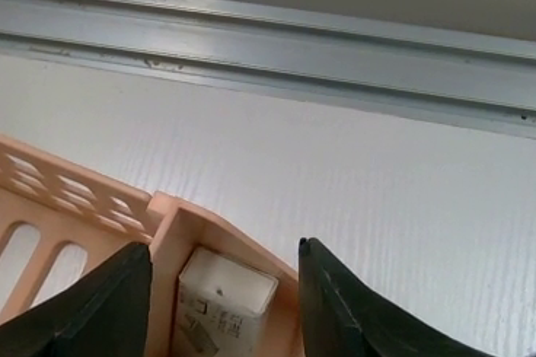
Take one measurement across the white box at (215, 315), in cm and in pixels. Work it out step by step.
Actual size ≈ 2.9 cm
Endpoints: (176, 299), (260, 335)
Size in pixels = √((260 - 176)² + (335 - 299)²) = 91 px
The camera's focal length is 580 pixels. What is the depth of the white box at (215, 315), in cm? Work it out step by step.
Depth = focal length · actual size / size in pixels = 580 · 2.9 / 91 = 18.5 cm
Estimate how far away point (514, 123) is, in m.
0.281
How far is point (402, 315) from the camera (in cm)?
9.5
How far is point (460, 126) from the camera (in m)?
0.279
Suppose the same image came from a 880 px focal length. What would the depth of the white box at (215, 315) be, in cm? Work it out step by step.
Depth = focal length · actual size / size in pixels = 880 · 2.9 / 91 = 28.0 cm
